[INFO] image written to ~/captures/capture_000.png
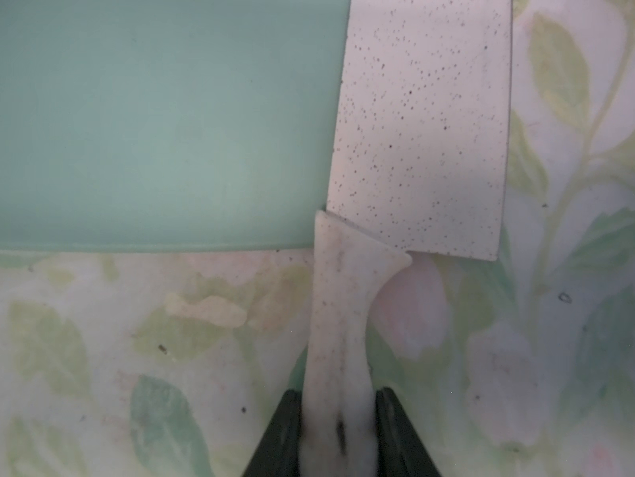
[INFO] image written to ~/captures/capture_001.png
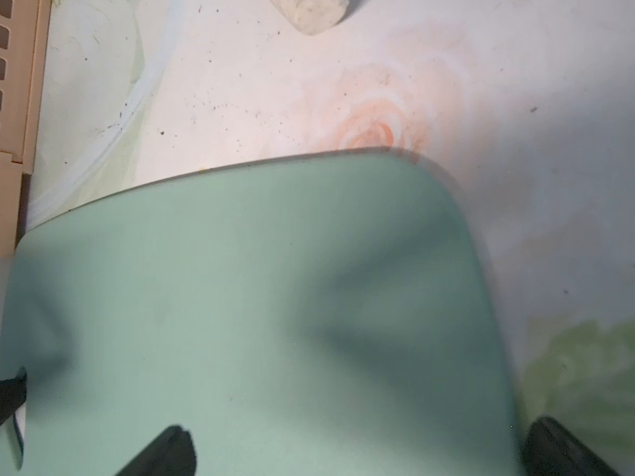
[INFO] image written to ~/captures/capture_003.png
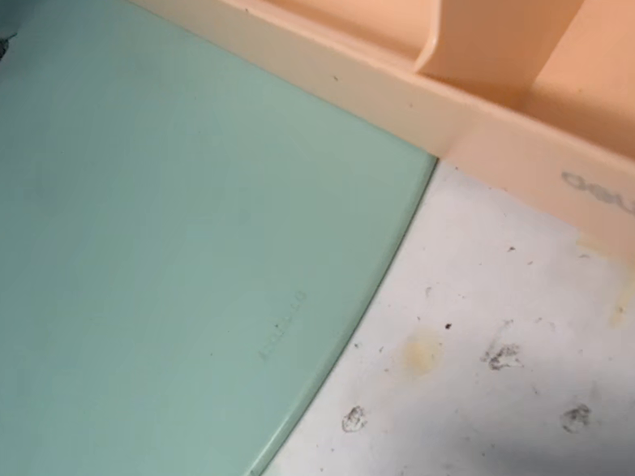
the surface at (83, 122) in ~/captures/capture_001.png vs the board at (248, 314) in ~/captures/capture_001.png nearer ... board at (248, 314) in ~/captures/capture_001.png
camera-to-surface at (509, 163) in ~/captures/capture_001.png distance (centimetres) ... 10.1
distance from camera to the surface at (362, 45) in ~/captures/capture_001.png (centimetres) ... 12.9
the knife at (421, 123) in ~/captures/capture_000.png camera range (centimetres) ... 11.1
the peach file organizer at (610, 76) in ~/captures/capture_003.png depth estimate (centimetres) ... 14.2
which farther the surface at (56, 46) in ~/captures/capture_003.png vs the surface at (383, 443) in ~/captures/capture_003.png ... surface at (56, 46) in ~/captures/capture_003.png
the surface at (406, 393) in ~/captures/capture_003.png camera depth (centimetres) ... 14.7
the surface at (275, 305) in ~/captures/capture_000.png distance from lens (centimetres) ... 10.2
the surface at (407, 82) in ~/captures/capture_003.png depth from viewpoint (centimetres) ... 12.8
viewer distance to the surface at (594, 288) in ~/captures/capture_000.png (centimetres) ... 11.0
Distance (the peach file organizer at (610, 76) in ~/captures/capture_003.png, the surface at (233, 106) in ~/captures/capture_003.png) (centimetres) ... 14.2
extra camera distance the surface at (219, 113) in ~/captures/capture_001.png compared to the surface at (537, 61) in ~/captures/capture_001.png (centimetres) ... 7.1
